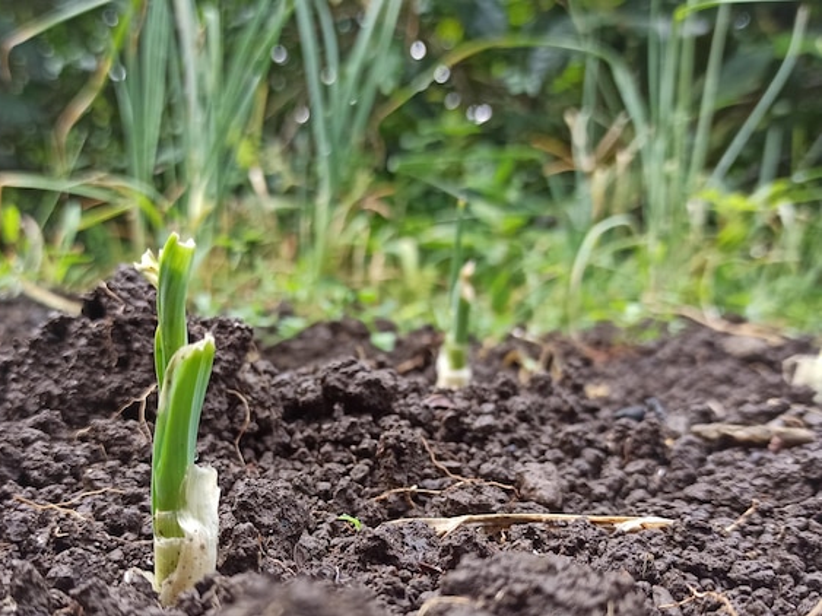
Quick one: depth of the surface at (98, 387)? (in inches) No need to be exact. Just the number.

15

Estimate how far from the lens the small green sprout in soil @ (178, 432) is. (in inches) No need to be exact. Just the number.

11

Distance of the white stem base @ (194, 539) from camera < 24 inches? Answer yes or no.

yes

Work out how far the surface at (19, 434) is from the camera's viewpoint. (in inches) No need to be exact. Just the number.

14

